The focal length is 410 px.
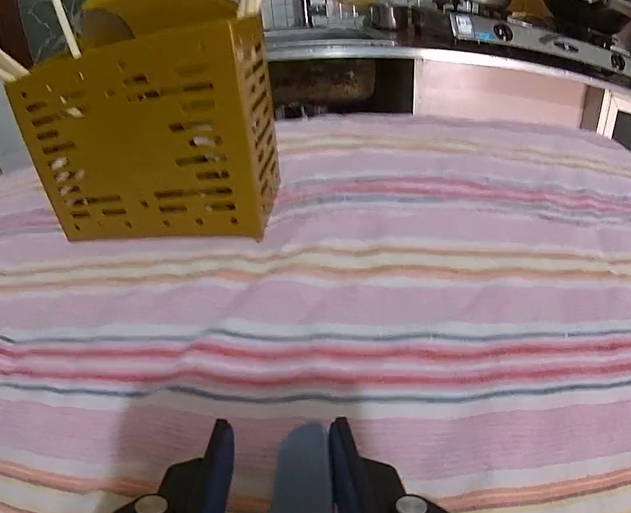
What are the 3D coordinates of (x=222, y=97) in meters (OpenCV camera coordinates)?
(-0.045, -0.082, 0.195)

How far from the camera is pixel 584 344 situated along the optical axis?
0.163 m

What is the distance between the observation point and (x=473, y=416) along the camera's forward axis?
141 mm

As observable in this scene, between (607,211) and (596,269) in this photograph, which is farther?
(607,211)

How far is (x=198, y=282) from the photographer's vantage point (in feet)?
0.682

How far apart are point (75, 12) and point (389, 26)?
3.735 feet

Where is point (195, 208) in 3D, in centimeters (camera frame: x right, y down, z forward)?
(-7.1, -3.0, 23.8)

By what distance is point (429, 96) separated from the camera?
938mm

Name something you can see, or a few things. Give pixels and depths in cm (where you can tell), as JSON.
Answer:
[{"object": "tabletop", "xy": [477, 311], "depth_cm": 18.3}, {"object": "grey-blue spatula", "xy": [300, 504]}]

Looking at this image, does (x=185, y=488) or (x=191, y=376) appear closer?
(x=185, y=488)

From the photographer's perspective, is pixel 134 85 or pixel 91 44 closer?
pixel 134 85

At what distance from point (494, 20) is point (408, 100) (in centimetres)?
34.3

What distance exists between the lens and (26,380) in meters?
0.158

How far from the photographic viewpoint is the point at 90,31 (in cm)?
23.1

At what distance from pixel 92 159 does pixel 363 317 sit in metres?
0.183

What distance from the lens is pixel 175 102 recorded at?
0.196m

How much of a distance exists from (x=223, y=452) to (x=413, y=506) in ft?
0.164

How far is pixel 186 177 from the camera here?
0.739 ft
